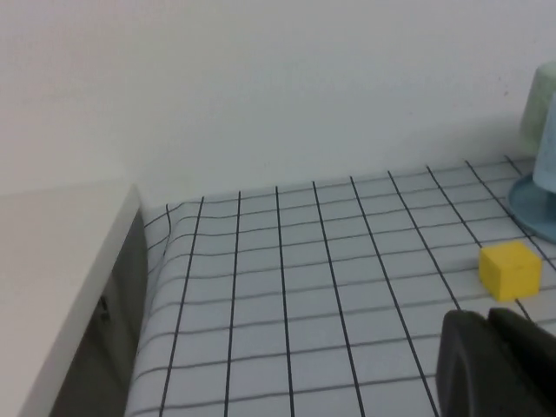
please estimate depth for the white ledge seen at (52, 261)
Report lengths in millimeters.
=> approximately 597 mm
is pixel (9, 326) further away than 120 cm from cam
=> no
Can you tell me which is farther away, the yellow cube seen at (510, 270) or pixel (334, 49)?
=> pixel (334, 49)
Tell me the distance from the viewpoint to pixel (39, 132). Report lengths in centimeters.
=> approximately 70.1 cm
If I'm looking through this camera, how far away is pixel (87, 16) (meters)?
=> approximately 0.627 m
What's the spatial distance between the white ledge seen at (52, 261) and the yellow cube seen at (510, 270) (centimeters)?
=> approximately 47.6 cm
